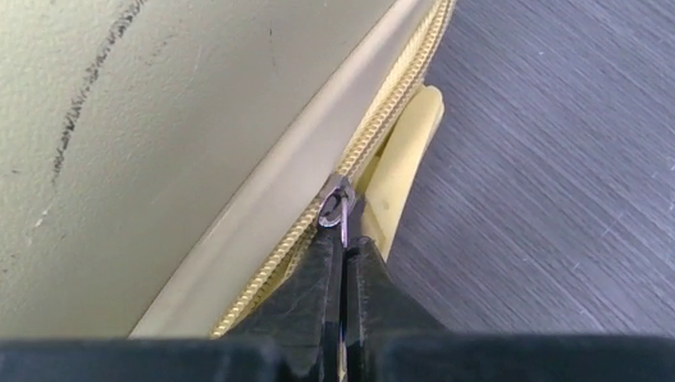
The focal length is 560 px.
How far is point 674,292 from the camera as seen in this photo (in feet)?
0.809

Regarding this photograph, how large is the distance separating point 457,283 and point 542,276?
0.128 ft

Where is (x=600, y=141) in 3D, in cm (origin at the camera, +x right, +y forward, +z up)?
(12.9, 26.6, 2.4)

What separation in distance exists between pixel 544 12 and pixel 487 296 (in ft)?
0.498

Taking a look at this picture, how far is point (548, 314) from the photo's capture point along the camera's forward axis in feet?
0.807

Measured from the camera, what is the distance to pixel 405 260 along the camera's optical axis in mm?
254

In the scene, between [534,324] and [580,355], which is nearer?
[580,355]

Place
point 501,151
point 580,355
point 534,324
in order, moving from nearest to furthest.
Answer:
point 580,355, point 534,324, point 501,151

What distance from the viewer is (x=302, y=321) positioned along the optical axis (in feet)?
0.286

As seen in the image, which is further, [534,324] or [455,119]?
[455,119]

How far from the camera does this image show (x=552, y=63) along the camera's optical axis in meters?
0.277

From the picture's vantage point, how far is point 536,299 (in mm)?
248

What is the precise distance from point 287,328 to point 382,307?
17mm

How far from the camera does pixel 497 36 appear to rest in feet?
0.924

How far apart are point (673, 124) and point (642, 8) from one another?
0.218 ft

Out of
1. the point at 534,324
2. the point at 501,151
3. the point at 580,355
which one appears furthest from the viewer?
the point at 501,151

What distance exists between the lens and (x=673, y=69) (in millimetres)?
275

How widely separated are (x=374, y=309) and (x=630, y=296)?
203 mm

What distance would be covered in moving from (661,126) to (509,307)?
120 millimetres

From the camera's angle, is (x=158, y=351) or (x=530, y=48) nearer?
(x=158, y=351)

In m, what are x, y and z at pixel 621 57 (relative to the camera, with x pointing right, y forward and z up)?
(0.147, 0.277, 0.069)

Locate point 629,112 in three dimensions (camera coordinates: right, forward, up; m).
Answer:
(0.146, 0.270, 0.039)

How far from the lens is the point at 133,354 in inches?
1.35
